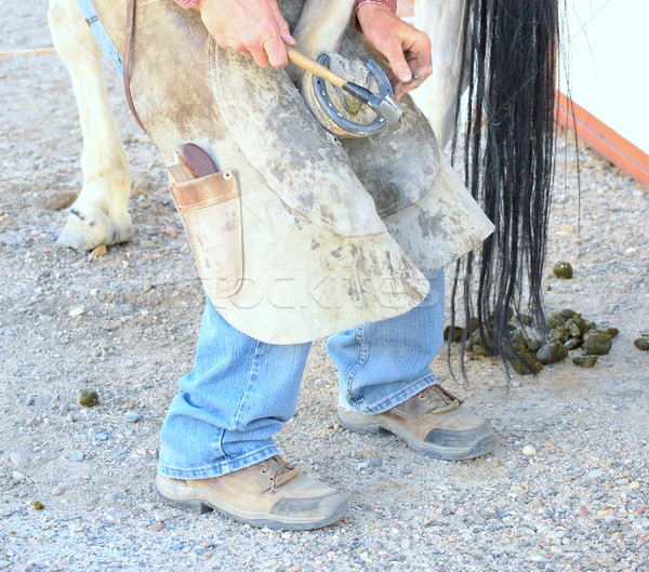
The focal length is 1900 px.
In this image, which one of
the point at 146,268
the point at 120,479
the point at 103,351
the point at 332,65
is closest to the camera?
the point at 332,65

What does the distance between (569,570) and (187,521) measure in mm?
801

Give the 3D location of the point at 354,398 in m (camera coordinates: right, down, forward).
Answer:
(0.07, 0.25, 4.27)

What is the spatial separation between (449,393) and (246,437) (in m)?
0.79

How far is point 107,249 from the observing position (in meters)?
6.18

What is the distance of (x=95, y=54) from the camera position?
6219mm

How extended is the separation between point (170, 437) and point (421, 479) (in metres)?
0.56

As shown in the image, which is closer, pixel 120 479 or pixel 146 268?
pixel 120 479

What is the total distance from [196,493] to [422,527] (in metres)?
0.45

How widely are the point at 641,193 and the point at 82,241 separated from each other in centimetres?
207

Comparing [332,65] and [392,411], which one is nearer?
[332,65]

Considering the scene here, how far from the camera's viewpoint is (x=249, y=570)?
3318mm

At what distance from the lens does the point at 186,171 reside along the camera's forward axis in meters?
3.22

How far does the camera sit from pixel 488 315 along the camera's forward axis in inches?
183

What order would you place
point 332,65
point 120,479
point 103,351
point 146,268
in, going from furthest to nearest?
point 146,268
point 103,351
point 120,479
point 332,65

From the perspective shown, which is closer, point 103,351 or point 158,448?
point 158,448

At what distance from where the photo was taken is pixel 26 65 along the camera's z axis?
10.2m

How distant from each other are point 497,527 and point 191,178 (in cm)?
90

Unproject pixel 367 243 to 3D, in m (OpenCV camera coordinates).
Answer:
(0.07, -0.07, 3.28)

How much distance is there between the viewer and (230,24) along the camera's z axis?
2986 millimetres

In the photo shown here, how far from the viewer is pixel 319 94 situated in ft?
10.9

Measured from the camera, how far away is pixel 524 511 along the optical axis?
12.0 feet

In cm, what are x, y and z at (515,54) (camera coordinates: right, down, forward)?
(41, -50, 413)
